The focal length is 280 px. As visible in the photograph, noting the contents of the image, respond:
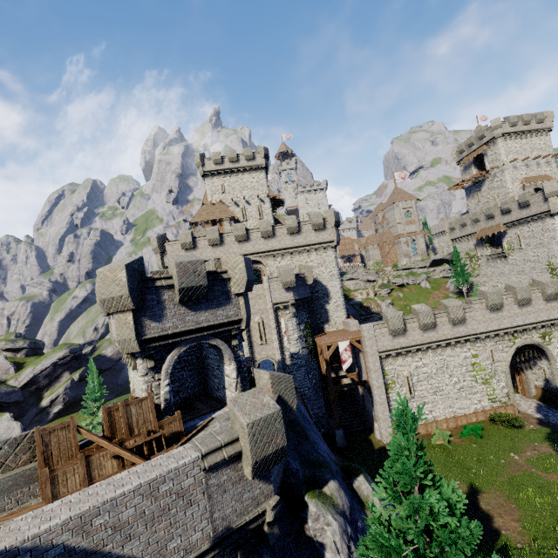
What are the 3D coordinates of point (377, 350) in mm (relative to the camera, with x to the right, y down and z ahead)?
(9135, 6699, 25984)

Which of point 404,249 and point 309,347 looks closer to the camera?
point 309,347

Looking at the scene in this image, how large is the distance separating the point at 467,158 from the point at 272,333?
182ft

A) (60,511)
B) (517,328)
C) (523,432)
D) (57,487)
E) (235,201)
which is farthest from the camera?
(235,201)

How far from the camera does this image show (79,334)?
72812 millimetres

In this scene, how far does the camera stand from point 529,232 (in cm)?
4078

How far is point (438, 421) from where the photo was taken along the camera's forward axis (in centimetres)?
2630

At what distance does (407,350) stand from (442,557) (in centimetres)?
2138

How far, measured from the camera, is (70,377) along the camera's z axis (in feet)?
180

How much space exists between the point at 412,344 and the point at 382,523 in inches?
840

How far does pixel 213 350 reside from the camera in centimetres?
1559

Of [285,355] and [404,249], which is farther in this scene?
[404,249]

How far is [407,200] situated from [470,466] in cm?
6219

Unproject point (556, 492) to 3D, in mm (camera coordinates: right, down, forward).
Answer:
(17605, 13514, 17688)

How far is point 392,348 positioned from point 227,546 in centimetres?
2152

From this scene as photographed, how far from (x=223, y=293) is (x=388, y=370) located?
65.1ft

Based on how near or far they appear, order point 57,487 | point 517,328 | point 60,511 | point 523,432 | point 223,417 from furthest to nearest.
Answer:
point 517,328 > point 523,432 > point 223,417 > point 57,487 > point 60,511

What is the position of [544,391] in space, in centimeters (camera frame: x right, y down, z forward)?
(2758, 1173, 2898)

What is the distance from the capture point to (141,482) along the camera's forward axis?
24.1 feet

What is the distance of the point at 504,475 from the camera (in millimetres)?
19719

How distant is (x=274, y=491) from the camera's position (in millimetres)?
9484

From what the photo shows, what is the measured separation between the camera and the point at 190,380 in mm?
16641

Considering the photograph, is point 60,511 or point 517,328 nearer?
point 60,511
